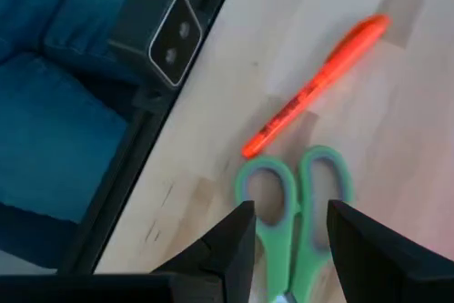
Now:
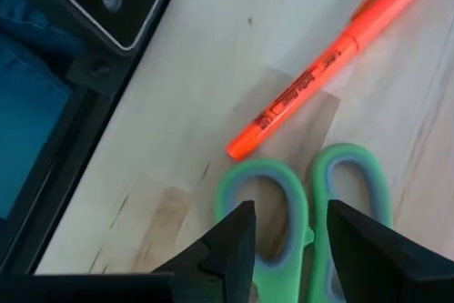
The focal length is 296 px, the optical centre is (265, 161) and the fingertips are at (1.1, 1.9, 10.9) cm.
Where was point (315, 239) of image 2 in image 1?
[301, 209]
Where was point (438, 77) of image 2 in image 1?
[386, 100]
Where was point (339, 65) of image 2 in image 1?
[317, 93]
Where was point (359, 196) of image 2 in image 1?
[331, 182]
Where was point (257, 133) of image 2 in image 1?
[262, 139]
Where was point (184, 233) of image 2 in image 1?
[212, 208]
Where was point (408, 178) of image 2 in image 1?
[364, 169]
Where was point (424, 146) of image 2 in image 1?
[376, 146]
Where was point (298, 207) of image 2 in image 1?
[290, 190]
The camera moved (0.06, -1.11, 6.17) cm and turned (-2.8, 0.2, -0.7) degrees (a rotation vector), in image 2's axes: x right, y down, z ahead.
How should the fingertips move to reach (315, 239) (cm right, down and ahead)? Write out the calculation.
Match in image 1: (301, 209)
Lens distortion: small
Without the rotation = (301, 209) rotated by (2.8, -0.2, 0.7) degrees = (299, 195)
Disparity in y = 195 − 239 = -44 px
Pixels from centre = 195 − 161 = 34 px
Depth = (focal length × move down − pixels from centre × move ahead) / disparity = (296 × (-1.11) − 34 × 6.17) / (-44) = (-328.56 − 209.78) / (-44) = -538.34 / (-44) = 12.2 cm
Right of the camera = (x − centre x) × depth / focal length = (315 − 265) × 12.2 / 296 = 2.1 cm
Down from the camera = (y − centre y) × depth / focal length = (239 − 161) × 12.2 / 296 = 3.2 cm
From the fingertips = (right, down, depth) − fingertips = (2.1, 3.2, 12.2) − (1.1, 1.9, 10.9) = (1.0, 1.3, 1.3) cm
Between the fingers? maybe
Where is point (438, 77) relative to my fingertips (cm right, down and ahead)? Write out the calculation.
Match in image 1: (386, 100)
Lens distortion: small
Without the rotation = (386, 100) rotated by (2.8, -0.2, 0.7) degrees = (387, 86)
Disparity in x = 387 − 438 = -51 px
Pixels from centre = 387 − 265 = 122 px
Depth = (focal length × move right − pixels from centre × move ahead) / disparity = (296 × 0.06 − 122 × 6.17) / (-51) = (17.76 − 752.74) / (-51) = -734.98 / (-51) = 14.4 cm
Right of the camera = (x − centre x) × depth / focal length = (438 − 265) × 14.4 / 296 = 8.4 cm
Down from the camera = (y − centre y) × depth / focal length = (77 − 161) × 14.4 / 296 = -4.1 cm
From the fingertips = (right, down, depth) − fingertips = (8.4, -4.1, 14.4) − (1.1, 1.9, 10.9) = (7.3, -6.0, 3.5) cm
Between the fingers? no
